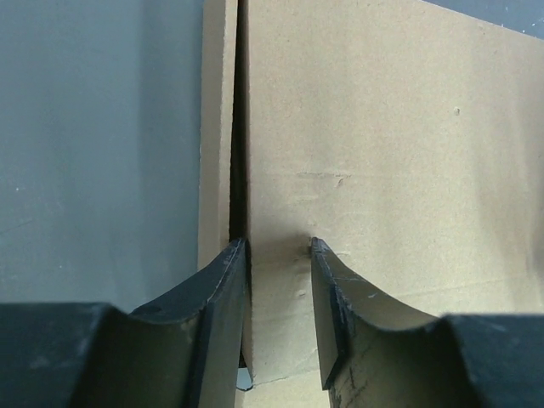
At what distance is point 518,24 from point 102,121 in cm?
35.5

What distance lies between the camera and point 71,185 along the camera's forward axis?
0.554ft

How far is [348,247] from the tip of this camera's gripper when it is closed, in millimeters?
35

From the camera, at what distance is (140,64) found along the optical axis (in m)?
0.175

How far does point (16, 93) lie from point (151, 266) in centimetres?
10.8

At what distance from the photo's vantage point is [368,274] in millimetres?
164

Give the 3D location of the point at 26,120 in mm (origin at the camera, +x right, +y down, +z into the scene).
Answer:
(-120, -40, 158)

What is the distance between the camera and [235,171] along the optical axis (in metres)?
0.149

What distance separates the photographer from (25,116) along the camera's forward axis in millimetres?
157

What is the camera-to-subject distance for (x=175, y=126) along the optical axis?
0.611 ft

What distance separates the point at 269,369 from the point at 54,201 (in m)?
0.133

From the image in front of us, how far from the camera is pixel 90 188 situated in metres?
0.173

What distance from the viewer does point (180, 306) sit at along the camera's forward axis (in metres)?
0.076

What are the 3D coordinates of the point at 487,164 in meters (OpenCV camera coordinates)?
(0.128, -0.024, 0.200)

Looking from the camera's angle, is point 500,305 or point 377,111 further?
point 500,305

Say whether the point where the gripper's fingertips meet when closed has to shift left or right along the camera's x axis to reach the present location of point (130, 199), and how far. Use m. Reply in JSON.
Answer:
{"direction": "left", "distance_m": 0.081}

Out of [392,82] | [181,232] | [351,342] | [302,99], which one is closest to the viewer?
[351,342]

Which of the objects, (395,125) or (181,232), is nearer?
(395,125)

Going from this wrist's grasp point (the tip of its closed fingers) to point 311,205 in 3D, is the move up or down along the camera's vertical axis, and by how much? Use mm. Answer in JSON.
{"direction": "up", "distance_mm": 19}

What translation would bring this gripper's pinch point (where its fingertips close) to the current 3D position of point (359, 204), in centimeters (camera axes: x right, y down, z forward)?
(3.9, -1.9, 1.2)

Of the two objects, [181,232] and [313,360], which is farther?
[181,232]

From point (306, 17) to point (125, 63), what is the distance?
0.314 ft

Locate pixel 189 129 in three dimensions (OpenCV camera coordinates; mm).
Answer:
(-49, -43, 190)

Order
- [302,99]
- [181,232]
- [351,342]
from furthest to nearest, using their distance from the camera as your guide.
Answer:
1. [181,232]
2. [302,99]
3. [351,342]

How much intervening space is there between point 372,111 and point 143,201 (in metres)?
0.131

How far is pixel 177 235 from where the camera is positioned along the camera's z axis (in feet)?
0.639

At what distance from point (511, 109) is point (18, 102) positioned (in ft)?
0.916
